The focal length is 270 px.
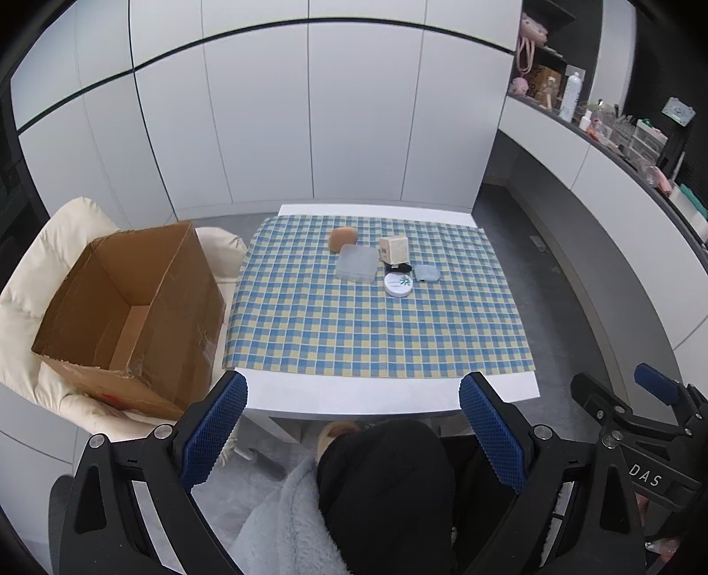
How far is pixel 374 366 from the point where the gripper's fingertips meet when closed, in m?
0.319

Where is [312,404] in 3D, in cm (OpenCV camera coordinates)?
(-6.2, 16.1, 39.6)

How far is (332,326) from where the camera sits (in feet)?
1.585

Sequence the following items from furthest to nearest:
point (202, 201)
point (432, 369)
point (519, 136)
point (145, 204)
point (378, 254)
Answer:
point (202, 201), point (145, 204), point (519, 136), point (378, 254), point (432, 369)

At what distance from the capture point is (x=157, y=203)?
1188 mm

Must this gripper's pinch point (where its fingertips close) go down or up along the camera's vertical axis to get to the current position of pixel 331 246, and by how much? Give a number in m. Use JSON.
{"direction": "up", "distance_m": 0.151}

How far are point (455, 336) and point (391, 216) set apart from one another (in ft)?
1.222

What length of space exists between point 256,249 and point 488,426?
1.985 ft

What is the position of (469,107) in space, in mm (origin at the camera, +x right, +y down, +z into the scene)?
(548, -903, 953)

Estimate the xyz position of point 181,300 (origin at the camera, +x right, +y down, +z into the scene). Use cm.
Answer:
(-26.1, 0.1, 35.7)

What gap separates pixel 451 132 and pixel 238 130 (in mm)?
1025

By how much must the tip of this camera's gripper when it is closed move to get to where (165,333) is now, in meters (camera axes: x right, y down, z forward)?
(-0.257, 0.011, 0.178)

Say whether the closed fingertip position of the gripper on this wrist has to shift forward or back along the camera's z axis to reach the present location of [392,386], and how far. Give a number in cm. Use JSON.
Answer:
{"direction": "forward", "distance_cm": 28.8}

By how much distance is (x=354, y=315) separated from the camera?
1.640 feet

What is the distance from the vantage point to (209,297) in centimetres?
46.4

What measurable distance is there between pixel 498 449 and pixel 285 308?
0.467 meters

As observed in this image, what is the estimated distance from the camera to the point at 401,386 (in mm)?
419

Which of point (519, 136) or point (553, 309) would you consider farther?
point (553, 309)

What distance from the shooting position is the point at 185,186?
125.2 cm

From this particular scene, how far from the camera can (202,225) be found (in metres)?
1.394

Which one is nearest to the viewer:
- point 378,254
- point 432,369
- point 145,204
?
point 432,369

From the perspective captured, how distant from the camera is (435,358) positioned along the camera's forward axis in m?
0.450

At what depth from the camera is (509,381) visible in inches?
16.57

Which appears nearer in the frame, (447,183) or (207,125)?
(207,125)

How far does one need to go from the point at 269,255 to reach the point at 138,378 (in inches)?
15.92

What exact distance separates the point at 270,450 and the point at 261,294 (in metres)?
0.523

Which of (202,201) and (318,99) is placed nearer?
(318,99)
